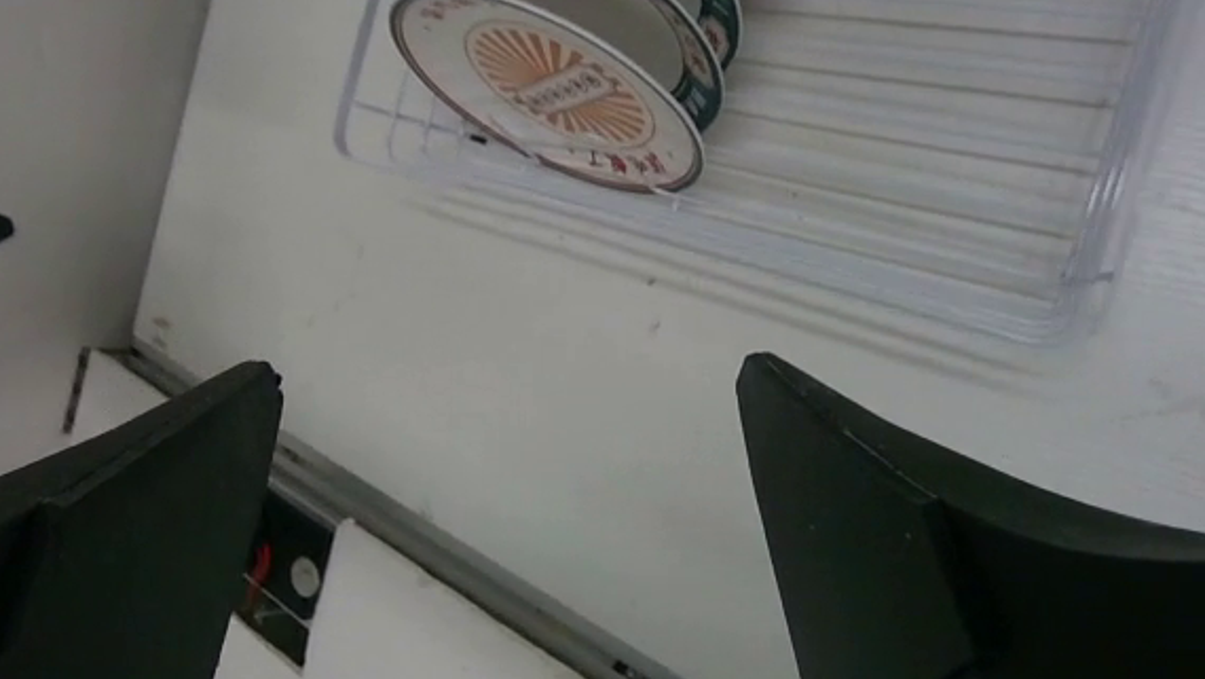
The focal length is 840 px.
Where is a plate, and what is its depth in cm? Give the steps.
Location: (529, 79)
Edges: (391, 10), (701, 165)
Span in the image = √((701 - 391)² + (165 - 10)²) = 347 px
True span ≈ 17.7 cm
Depth = focal length × true span / span in the image = 840 × 17.7 / 347 = 42.8 cm
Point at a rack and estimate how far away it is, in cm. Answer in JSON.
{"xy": [952, 70], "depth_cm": 41.3}
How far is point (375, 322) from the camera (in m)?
0.63
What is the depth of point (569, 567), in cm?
50.6
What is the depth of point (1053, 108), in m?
0.39
